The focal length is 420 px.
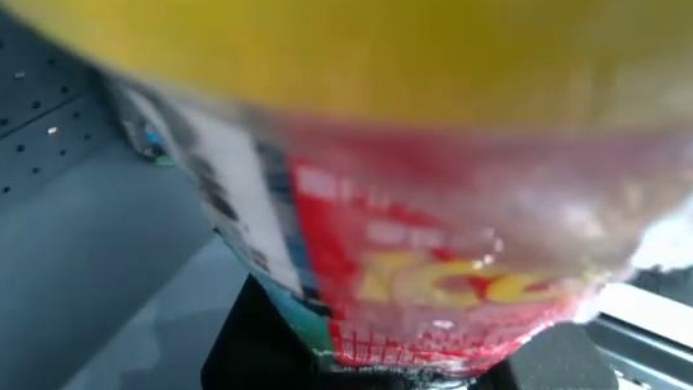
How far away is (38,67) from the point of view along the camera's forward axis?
30.9 centimetres

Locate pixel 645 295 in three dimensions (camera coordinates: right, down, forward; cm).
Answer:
(33.9, 11.4, 46.3)

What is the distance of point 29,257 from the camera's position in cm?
27.8

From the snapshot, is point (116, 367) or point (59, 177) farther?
point (59, 177)

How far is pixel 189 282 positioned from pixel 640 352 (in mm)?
457

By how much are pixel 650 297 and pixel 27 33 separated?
25.01 inches

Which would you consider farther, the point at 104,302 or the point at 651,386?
the point at 651,386

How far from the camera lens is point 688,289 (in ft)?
1.535

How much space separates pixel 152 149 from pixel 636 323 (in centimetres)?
52.2

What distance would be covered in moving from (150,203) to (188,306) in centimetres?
9.7

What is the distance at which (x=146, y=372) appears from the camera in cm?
24.3

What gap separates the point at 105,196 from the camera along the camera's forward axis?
0.324 meters

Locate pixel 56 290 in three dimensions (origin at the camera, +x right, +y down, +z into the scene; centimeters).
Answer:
(-18.7, 6.1, 26.6)

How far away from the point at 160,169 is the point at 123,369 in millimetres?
170

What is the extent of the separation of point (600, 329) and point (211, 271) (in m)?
0.423

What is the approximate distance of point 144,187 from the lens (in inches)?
13.24

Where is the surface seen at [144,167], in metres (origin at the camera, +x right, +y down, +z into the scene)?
(-0.172, -0.024, 0.353)

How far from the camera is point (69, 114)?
34.2cm

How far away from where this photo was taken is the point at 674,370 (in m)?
0.417

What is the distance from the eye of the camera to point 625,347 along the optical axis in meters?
0.439
